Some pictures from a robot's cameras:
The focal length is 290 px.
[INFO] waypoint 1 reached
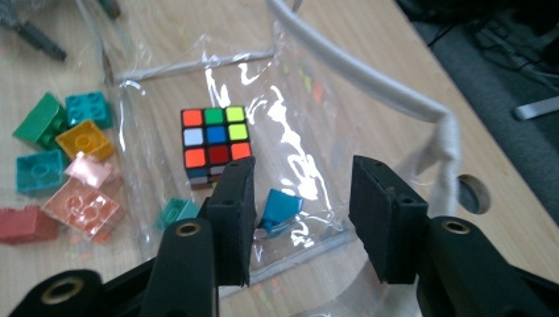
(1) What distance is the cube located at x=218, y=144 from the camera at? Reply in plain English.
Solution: The camera depth at the cube located at x=218, y=144 is 23.7 cm.
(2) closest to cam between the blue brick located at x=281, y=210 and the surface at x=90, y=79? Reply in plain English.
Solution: Of the two, the blue brick located at x=281, y=210 and the surface at x=90, y=79, the one nearest the camera is the blue brick located at x=281, y=210.
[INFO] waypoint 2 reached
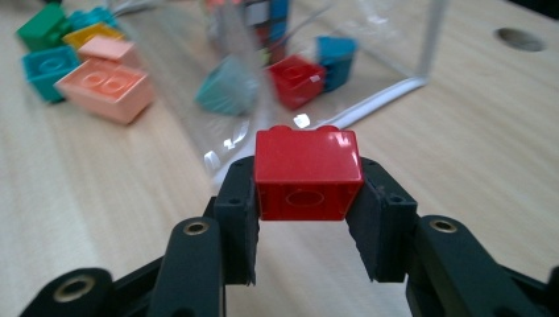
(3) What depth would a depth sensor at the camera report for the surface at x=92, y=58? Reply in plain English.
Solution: The z-distance from the camera to the surface at x=92, y=58 is 19.7 cm.
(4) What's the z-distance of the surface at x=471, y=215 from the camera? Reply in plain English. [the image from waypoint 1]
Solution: In camera coordinates, the surface at x=471, y=215 has a depth of 32.6 cm.
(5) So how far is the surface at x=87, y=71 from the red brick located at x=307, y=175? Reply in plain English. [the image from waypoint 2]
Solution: The distance separating the surface at x=87, y=71 and the red brick located at x=307, y=175 is roughly 19.1 cm.
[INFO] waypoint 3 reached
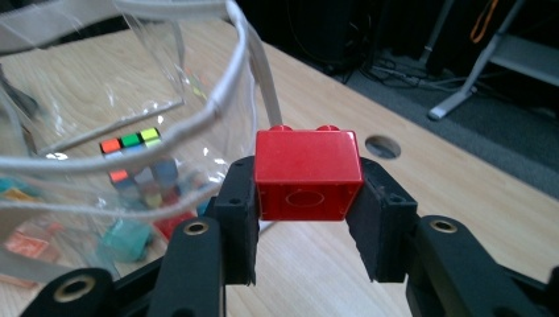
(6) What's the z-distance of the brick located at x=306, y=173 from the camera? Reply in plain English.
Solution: In this image, the depth of the brick located at x=306, y=173 is roughly 8.4 cm.
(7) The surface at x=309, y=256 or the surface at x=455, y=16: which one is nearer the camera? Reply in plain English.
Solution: In the comparison between the surface at x=309, y=256 and the surface at x=455, y=16, the closer to the camera is the surface at x=309, y=256.
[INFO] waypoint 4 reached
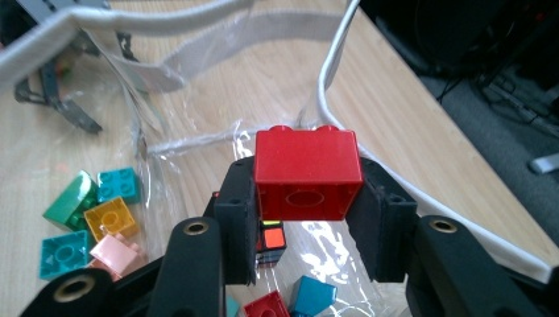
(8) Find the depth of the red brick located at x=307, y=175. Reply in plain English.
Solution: The distance between the lens and the red brick located at x=307, y=175 is 8.3 cm.
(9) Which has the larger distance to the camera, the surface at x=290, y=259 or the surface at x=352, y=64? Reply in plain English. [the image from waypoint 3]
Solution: In terms of distance to the camera, between the surface at x=290, y=259 and the surface at x=352, y=64 the larger belongs to the surface at x=352, y=64.
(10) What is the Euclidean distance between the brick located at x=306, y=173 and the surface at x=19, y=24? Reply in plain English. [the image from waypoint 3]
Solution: The distance of the brick located at x=306, y=173 from the surface at x=19, y=24 is about 27.2 cm.
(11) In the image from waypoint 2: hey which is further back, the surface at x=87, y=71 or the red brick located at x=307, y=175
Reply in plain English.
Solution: Looking at the surface at x=87, y=71 and the red brick located at x=307, y=175, the one further back is the surface at x=87, y=71.
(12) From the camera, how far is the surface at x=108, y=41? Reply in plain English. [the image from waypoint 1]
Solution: The estimated depth of the surface at x=108, y=41 from the camera is 32.7 cm.
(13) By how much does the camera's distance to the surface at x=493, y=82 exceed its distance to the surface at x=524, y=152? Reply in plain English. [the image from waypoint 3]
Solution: Depth-wise, the surface at x=493, y=82 exceeds the surface at x=524, y=152 by 32.4 cm.
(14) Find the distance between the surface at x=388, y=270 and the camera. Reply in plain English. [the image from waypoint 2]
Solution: The z-distance from the camera to the surface at x=388, y=270 is 7.7 cm.
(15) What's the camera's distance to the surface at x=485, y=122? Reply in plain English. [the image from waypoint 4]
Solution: Relative to the camera, the surface at x=485, y=122 sits at a depth of 144.2 cm.
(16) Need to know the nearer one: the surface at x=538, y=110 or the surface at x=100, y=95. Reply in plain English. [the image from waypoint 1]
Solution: Between the surface at x=100, y=95 and the surface at x=538, y=110, the nearer to the camera turns out to be the surface at x=100, y=95.
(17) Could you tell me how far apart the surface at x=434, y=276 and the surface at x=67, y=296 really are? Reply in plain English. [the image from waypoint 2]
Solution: Going straight from the surface at x=434, y=276 to the surface at x=67, y=296 covers 7.1 cm.
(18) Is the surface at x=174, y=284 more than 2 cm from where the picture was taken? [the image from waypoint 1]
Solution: Yes.
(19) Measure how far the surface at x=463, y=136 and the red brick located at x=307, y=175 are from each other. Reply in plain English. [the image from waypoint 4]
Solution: The segment joining the surface at x=463, y=136 and the red brick located at x=307, y=175 has a length of 42.4 cm.
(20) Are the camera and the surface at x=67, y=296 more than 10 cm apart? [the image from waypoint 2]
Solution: No.
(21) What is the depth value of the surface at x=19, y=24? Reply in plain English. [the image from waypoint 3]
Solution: By my estimate, the surface at x=19, y=24 is 22.1 cm from the camera.
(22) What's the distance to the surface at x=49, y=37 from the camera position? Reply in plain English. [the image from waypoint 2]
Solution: Seen from the camera, the surface at x=49, y=37 lies at a depth of 20.9 cm.
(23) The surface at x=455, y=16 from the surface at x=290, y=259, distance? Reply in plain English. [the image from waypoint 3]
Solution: The distance from the surface at x=455, y=16 to the surface at x=290, y=259 is 196.3 cm.
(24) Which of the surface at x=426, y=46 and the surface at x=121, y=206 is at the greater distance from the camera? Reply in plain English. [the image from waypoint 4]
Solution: Ranking the surface at x=426, y=46 and the surface at x=121, y=206 by depth, the farther comes out as the surface at x=426, y=46.
